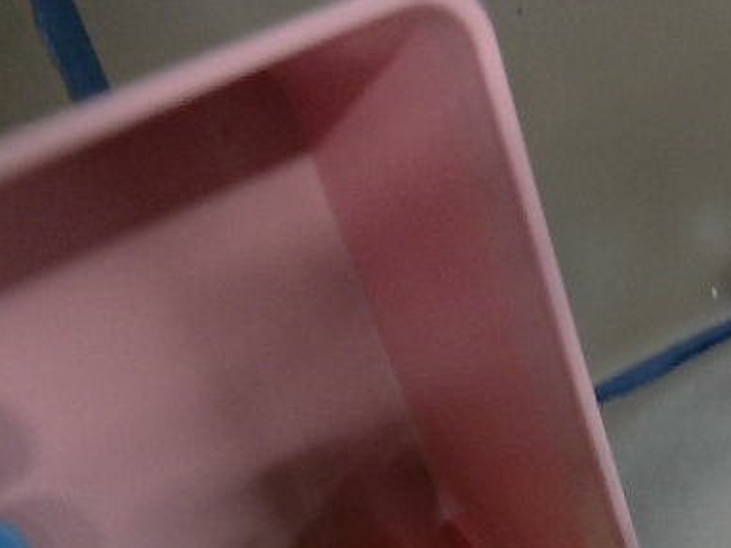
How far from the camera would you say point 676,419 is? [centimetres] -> Approximately 35.4 centimetres
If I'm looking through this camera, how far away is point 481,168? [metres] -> Approximately 0.219 metres
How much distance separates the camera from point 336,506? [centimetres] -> Approximately 29.2 centimetres
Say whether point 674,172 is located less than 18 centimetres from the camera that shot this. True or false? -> False
